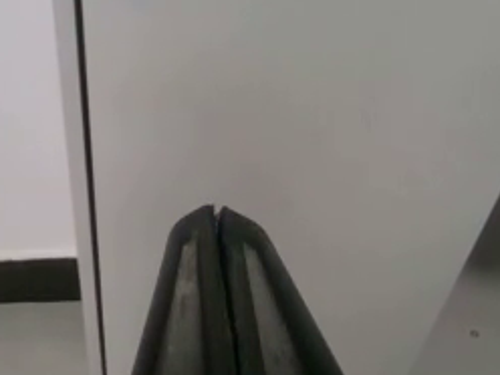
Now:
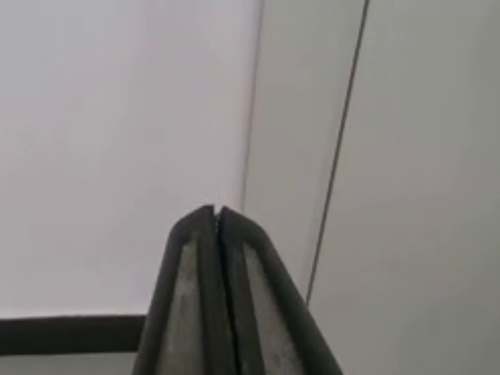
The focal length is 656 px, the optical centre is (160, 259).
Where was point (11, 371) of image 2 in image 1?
out of view
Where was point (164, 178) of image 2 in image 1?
out of view
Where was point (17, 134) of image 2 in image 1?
out of view
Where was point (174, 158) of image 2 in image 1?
out of view
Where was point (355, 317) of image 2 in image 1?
[152, 289]
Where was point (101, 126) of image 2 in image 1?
out of view
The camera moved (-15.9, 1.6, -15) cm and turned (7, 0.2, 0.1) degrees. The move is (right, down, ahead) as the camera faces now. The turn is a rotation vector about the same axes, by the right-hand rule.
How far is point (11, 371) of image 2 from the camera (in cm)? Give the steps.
Match in image 1: out of view, so can't triangulate
Estimated depth ~ 77.6 cm
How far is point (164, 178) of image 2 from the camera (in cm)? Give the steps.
Match in image 1: out of view, so can't triangulate
Estimated depth ~ 67.9 cm
